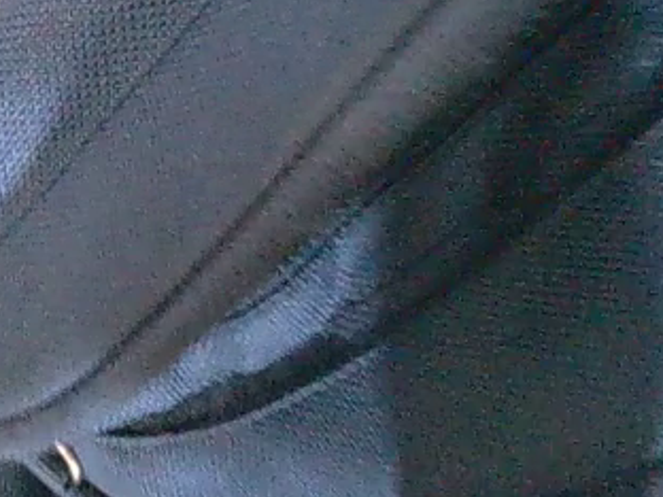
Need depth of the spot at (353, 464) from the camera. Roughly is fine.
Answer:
around 10 centimeters
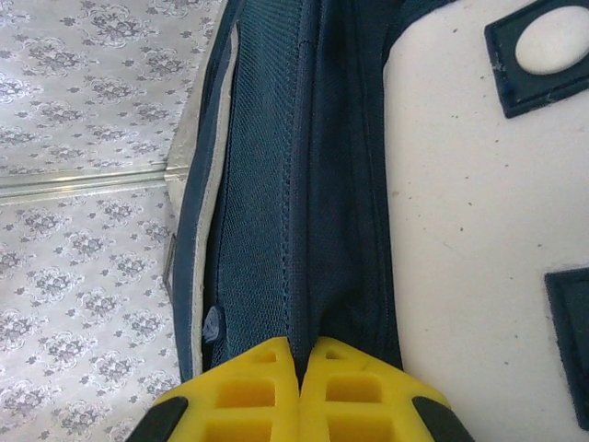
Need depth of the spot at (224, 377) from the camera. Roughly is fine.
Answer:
around 7 centimeters
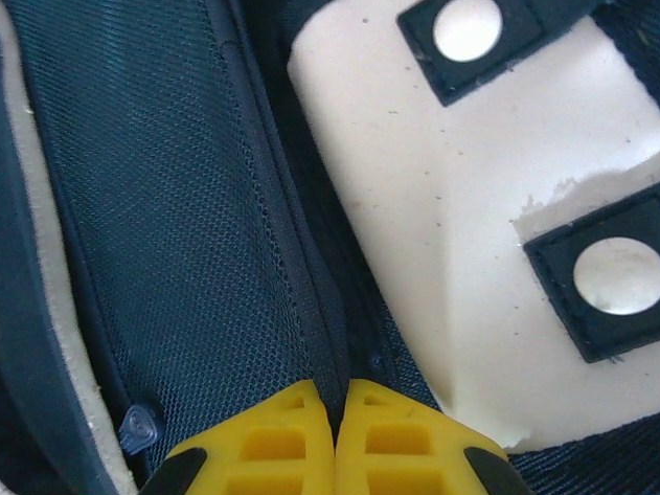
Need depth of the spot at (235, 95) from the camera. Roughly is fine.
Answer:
around 11 centimeters
